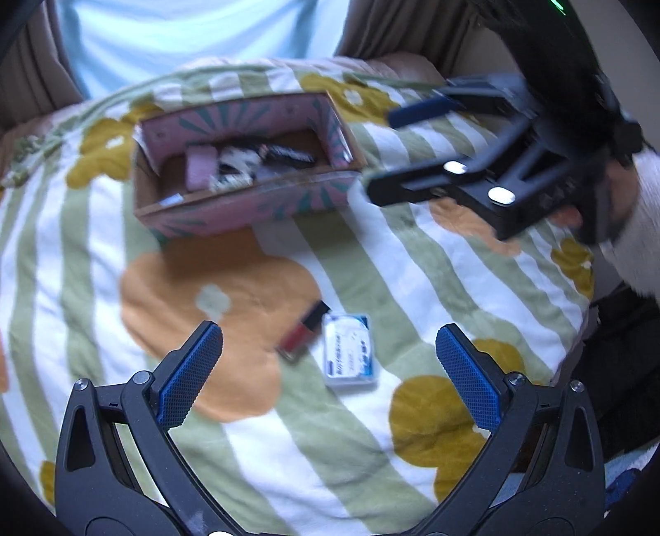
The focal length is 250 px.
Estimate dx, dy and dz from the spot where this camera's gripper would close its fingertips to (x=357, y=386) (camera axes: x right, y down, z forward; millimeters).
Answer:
(33, 126, 144)

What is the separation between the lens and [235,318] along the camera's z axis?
0.296 metres

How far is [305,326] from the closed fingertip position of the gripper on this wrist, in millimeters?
183

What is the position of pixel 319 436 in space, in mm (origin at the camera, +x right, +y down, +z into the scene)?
(-11, 202, 226)

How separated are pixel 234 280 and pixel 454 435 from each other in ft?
1.153

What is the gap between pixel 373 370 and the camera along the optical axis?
0.863 ft

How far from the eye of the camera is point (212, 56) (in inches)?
26.49

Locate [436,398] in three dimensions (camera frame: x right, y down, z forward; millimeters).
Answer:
(133, 181, 258)

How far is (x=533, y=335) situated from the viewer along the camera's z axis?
33.2 cm

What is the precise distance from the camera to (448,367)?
0.096 metres

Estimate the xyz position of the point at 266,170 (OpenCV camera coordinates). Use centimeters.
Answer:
(-10.2, -13.5, 39.1)

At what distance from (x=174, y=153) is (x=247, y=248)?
0.225 m

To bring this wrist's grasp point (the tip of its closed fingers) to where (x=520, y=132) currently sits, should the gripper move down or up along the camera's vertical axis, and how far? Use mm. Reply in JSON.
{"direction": "up", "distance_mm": 96}

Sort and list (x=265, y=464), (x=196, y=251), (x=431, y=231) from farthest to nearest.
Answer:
(x=431, y=231), (x=196, y=251), (x=265, y=464)

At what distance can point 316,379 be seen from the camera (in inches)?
10.95

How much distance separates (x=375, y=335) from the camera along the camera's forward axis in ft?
1.049

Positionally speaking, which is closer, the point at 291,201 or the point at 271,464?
the point at 271,464

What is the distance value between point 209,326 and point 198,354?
0.016m

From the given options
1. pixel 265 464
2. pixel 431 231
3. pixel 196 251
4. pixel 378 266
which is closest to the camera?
pixel 265 464

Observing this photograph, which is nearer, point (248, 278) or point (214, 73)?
point (248, 278)

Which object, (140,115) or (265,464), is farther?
(140,115)

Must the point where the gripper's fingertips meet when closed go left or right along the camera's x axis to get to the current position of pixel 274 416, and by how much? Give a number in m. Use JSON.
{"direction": "left", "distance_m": 0.061}

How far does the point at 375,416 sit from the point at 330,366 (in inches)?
3.37

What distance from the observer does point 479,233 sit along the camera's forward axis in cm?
45.3

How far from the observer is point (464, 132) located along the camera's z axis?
0.544 metres

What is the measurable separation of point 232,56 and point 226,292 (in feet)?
3.096

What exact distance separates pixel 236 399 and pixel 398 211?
1.291 feet
